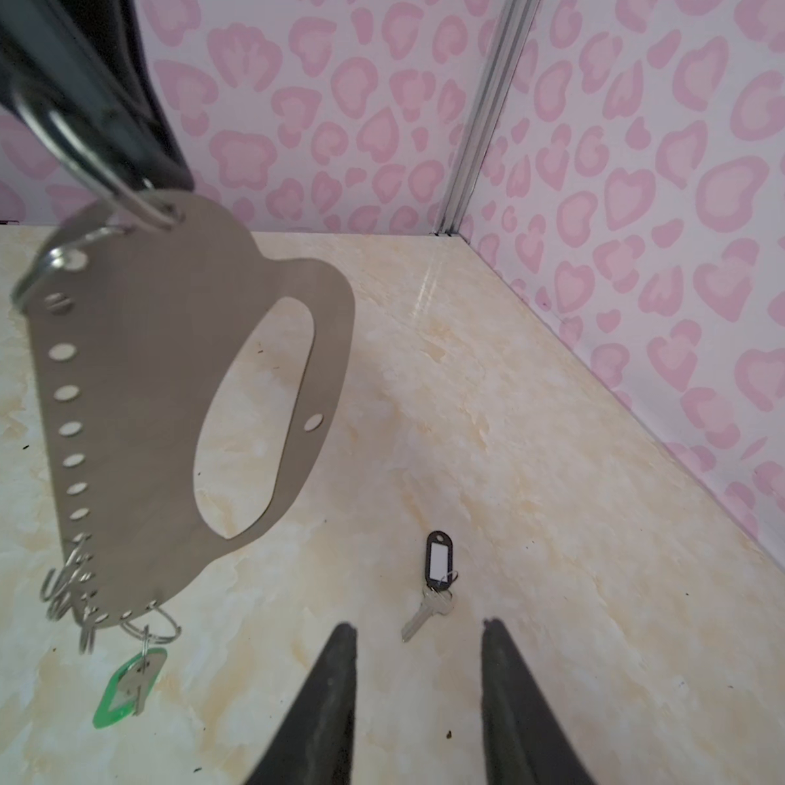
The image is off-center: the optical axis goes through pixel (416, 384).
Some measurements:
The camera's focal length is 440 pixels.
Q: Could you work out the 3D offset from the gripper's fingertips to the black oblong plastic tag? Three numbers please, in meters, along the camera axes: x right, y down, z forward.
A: 0.019, 0.080, 0.249
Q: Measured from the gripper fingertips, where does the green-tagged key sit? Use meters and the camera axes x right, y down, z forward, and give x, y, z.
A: -0.159, 0.100, 0.151
